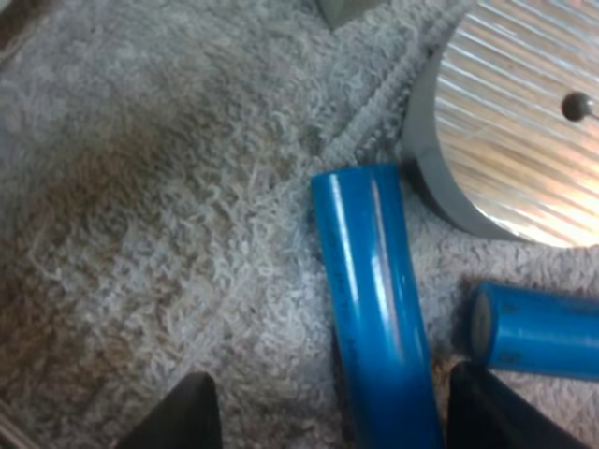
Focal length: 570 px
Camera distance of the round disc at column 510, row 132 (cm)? 10.2 centimetres
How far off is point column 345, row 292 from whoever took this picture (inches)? 4.4 inches
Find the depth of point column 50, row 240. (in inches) 4.6 inches
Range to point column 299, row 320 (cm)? 12.2 centimetres
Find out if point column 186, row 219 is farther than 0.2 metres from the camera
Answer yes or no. no
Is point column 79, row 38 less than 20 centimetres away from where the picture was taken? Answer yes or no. yes
